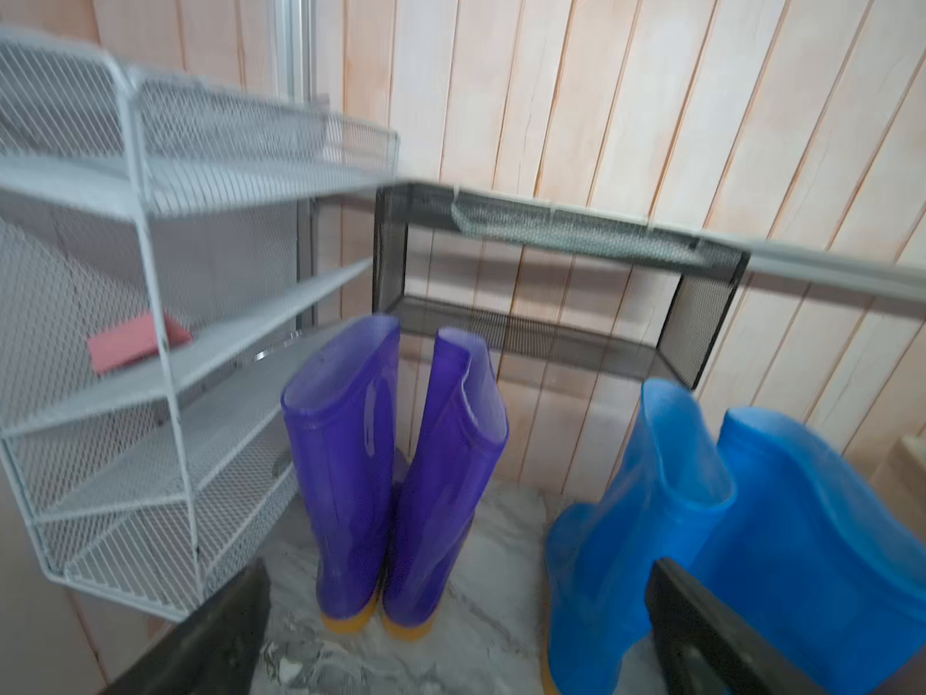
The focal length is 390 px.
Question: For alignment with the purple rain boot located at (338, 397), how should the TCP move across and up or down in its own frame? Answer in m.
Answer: left: 0.081 metres / down: 0.055 metres

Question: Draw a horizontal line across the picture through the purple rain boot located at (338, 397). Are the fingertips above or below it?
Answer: below

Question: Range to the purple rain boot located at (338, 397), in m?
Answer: 0.265 metres

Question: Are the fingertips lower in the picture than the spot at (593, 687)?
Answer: no

